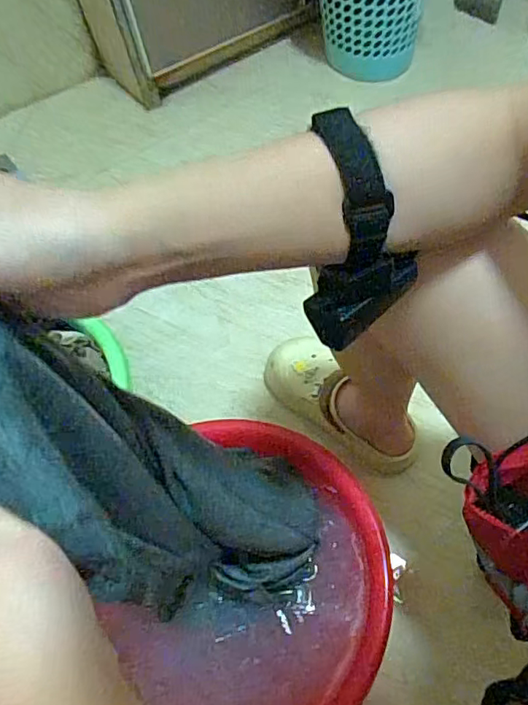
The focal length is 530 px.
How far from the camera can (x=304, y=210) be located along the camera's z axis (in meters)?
0.267

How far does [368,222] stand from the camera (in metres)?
0.274

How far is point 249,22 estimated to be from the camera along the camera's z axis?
108.9 cm

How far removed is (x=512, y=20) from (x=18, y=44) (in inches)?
41.23

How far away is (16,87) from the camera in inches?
44.21

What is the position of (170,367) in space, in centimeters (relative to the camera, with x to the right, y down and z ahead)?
(-13.0, 2.5, 84.8)

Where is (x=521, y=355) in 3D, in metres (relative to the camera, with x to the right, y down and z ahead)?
(0.189, 0.003, 0.358)

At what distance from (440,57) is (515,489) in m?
1.199

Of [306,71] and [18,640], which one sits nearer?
[18,640]

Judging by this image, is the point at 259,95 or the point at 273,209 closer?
the point at 273,209

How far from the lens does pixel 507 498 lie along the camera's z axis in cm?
38.6

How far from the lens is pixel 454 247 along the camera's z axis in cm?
31.3

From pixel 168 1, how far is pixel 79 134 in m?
0.304

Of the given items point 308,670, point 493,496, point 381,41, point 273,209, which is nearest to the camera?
point 273,209

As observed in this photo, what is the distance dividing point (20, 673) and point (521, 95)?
332 mm

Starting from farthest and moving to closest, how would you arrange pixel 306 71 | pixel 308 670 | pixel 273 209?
pixel 306 71, pixel 308 670, pixel 273 209

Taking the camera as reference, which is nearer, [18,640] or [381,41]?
[18,640]

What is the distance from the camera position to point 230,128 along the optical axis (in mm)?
1098

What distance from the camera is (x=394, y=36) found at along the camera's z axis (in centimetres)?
102.0

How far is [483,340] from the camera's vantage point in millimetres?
360

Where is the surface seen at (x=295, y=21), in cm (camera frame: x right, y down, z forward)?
(7.8, -65.9, 108.6)

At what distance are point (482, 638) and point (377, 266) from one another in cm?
56.1
